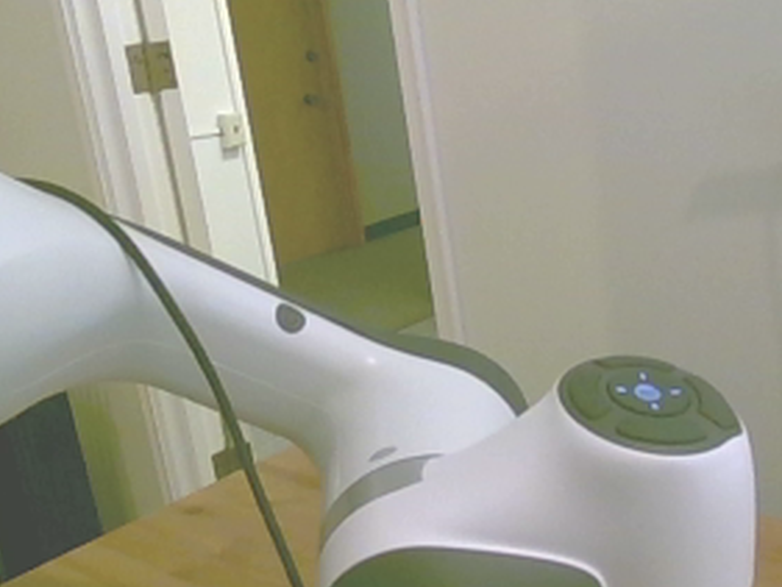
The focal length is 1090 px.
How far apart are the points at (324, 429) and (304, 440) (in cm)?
1.3
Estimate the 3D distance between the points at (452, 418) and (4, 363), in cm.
18.0
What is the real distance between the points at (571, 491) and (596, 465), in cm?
1.3
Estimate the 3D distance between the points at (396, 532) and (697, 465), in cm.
11.2
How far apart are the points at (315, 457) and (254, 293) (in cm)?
8.7
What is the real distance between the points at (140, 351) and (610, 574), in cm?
21.0
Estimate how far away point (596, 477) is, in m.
0.391
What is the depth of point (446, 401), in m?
0.474
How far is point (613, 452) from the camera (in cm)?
38.8
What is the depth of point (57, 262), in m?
0.371
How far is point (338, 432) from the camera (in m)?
0.489
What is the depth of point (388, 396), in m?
0.482
